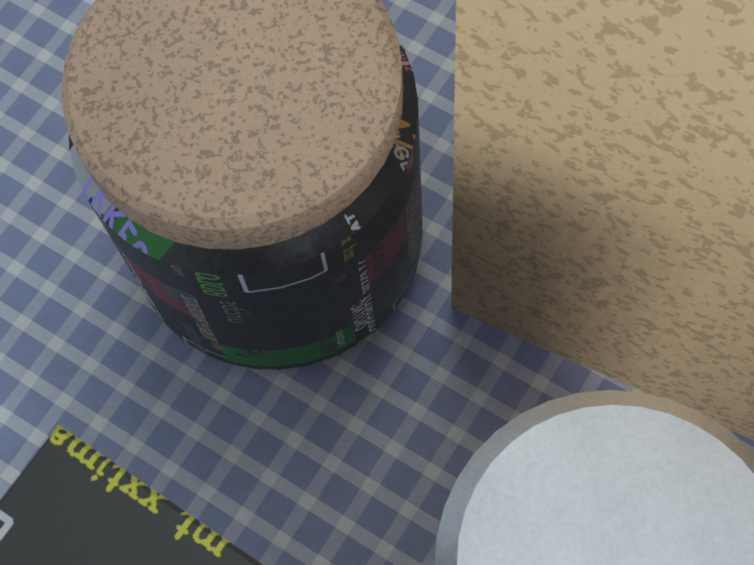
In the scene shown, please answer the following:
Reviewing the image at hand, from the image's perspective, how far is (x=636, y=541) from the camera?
225 millimetres

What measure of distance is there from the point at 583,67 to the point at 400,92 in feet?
0.23

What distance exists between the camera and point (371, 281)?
1.085ft

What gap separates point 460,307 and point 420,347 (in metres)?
0.02

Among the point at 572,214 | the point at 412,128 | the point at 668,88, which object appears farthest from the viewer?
the point at 412,128

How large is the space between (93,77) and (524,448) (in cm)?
13.4

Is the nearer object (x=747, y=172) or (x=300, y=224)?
(x=747, y=172)

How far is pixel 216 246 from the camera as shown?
0.944 feet

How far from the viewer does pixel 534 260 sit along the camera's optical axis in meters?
0.31

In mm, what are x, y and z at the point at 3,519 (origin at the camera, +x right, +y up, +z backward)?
(-56, -36, -194)

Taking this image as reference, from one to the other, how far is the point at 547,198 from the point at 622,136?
41mm

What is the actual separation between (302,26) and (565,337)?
115 millimetres

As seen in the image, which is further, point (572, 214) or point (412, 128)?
point (412, 128)

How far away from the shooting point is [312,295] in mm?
315

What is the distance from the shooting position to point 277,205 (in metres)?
0.28

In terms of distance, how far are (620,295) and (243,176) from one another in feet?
0.31

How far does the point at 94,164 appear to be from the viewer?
0.28 m

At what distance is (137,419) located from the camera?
0.36m

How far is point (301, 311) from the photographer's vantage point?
0.32 meters

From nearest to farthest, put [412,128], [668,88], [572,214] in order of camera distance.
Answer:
[668,88]
[572,214]
[412,128]

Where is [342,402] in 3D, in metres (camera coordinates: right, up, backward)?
(-0.010, -0.034, -0.363)

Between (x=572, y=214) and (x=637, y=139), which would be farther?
(x=572, y=214)

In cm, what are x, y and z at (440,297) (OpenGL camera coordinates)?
(1.8, -0.4, -37.4)
